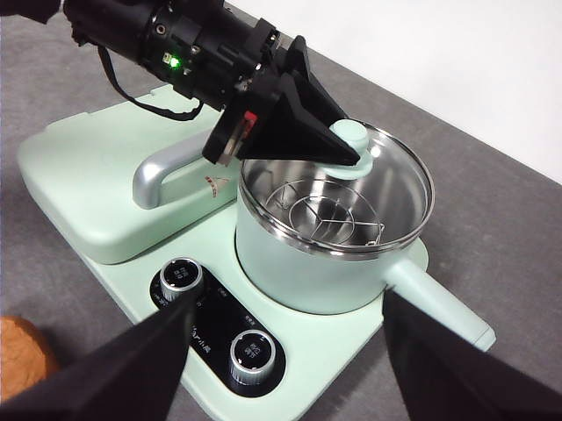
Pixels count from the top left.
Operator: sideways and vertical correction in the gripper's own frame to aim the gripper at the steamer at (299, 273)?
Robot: 0.8 cm right, 7.9 cm down
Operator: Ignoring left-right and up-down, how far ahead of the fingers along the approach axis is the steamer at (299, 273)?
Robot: about 15.4 cm
